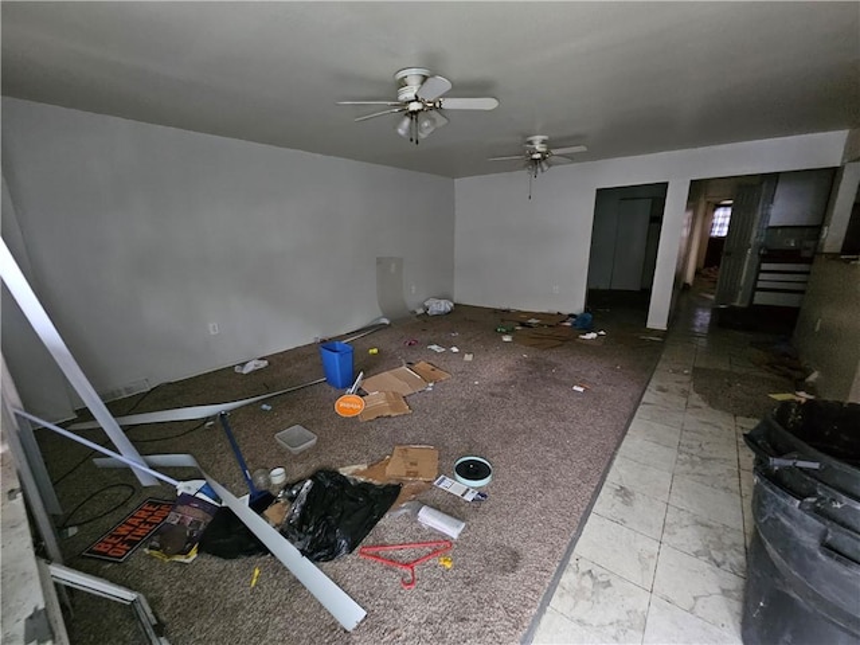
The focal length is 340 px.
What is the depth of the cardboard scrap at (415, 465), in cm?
200.8
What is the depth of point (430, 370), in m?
3.27
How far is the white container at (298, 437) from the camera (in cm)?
226.9
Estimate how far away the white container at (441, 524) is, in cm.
160.8
